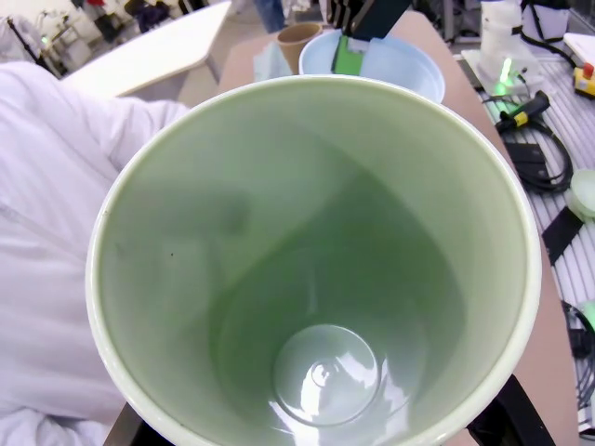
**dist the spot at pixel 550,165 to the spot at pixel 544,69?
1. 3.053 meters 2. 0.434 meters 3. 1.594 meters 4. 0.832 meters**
2.

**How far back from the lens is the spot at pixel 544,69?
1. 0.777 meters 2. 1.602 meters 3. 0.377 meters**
1.

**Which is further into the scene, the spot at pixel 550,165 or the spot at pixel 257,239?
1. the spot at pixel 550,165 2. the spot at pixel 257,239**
1.

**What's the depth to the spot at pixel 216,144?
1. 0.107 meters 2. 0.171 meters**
1.

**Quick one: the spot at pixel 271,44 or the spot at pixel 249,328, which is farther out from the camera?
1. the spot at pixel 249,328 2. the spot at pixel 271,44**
2.

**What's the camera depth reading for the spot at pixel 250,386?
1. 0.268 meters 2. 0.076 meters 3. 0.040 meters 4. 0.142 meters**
4.

